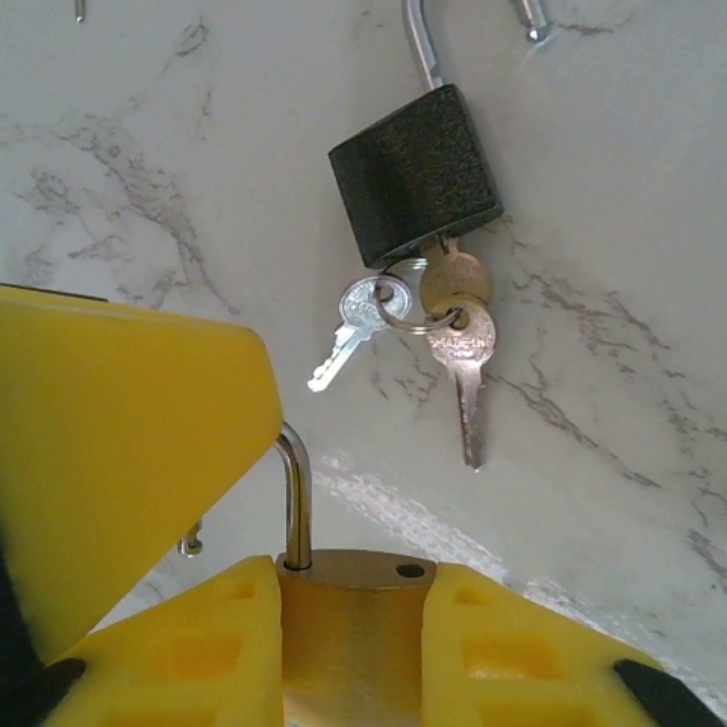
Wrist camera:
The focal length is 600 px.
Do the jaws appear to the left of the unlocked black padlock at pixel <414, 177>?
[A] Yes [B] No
A
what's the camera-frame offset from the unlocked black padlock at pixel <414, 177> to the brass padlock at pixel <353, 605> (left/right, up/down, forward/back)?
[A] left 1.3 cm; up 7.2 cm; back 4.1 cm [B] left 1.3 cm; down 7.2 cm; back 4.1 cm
B
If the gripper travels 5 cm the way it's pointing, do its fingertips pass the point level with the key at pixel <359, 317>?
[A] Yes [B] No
B
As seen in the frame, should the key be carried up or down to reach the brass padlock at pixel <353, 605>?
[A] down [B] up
A
